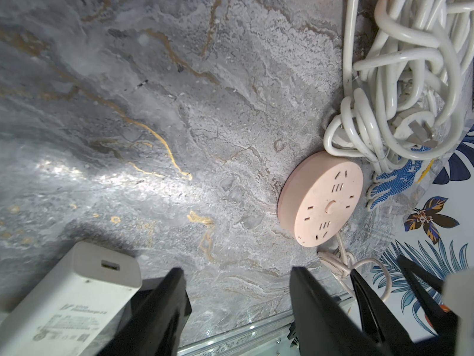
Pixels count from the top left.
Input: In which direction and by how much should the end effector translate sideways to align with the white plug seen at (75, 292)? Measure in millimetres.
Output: 88 millimetres left.
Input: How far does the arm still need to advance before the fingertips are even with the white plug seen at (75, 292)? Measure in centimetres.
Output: 0.5 centimetres.
